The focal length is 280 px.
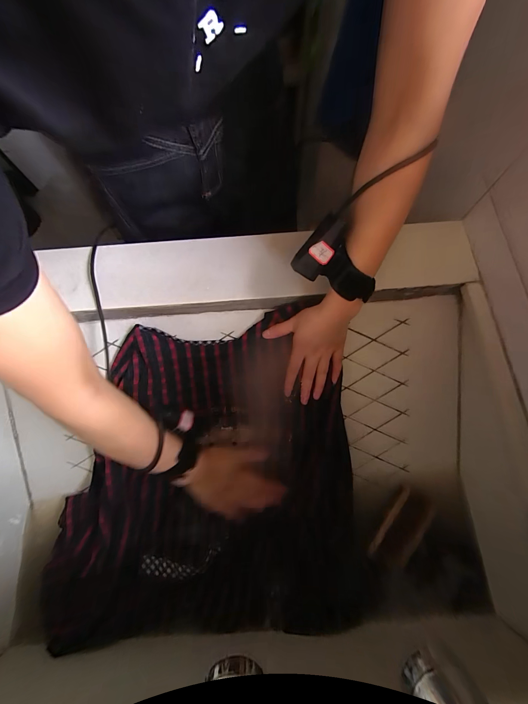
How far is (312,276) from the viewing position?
1.098 feet

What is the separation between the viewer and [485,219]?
37.8 centimetres

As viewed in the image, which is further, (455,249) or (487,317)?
(455,249)

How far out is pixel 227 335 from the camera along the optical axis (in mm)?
435

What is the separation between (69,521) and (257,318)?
41.9cm

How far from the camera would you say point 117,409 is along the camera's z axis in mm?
287

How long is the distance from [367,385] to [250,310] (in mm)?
220

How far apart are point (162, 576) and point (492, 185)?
2.332 feet

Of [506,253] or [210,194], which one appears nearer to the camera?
[506,253]

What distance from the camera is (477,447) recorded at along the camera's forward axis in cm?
41.6

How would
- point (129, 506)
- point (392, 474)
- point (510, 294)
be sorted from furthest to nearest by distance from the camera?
point (392, 474) → point (129, 506) → point (510, 294)

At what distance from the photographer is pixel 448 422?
454mm

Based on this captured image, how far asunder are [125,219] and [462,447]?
654 millimetres

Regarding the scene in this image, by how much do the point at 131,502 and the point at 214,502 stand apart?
0.121m

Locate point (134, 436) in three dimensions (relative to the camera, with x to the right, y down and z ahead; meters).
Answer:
(-0.136, 0.089, 0.296)

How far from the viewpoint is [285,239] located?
1.328ft

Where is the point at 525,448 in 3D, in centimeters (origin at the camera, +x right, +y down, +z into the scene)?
(31.1, 11.5, 33.5)

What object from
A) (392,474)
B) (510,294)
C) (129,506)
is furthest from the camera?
(392,474)

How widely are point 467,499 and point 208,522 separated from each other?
41.7cm

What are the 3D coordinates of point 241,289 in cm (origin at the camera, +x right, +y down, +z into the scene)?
(-3.3, -9.0, 40.4)

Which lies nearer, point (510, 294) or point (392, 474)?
point (510, 294)

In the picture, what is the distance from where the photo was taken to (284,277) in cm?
39.9

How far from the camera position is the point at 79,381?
244mm
